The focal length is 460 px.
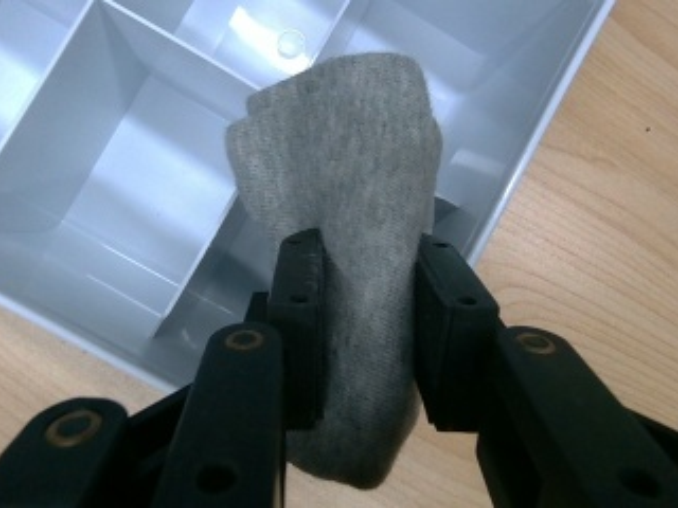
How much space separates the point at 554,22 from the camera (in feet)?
0.483

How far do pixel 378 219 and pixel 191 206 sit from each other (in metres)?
0.117

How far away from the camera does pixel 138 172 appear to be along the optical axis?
17.8cm

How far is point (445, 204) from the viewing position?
5.51 inches

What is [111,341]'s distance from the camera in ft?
0.357

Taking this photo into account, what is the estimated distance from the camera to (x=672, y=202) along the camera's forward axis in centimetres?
21.1

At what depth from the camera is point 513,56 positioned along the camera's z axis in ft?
0.552

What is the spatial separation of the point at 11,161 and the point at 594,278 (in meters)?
0.223

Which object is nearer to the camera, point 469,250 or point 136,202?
point 469,250

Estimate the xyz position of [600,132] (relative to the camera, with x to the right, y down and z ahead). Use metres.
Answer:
(0.116, -0.054, 0.206)

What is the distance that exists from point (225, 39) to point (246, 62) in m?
0.012

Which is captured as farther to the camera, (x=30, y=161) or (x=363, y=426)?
(x=30, y=161)

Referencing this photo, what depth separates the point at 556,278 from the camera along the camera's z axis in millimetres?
203

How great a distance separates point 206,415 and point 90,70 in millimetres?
130

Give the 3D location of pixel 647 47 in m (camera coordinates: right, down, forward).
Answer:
(0.138, -0.093, 0.209)

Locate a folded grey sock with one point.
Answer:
[354,180]

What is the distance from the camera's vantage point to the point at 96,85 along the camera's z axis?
0.148m

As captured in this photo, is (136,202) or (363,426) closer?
(363,426)
